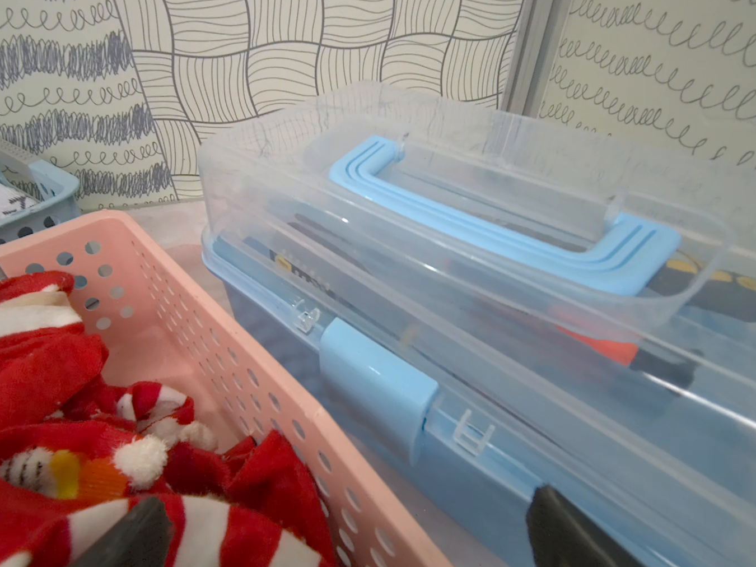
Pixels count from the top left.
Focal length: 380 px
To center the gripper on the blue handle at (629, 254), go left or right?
right
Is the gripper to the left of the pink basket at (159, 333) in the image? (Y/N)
N
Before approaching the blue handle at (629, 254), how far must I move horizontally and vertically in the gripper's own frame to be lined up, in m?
right: 0.089m and up: 0.047m
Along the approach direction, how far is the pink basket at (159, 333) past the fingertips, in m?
approximately 0.143m
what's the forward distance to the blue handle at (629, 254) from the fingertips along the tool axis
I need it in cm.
approximately 4.9cm
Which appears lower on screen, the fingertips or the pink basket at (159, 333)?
the fingertips
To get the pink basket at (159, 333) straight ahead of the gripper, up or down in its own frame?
down
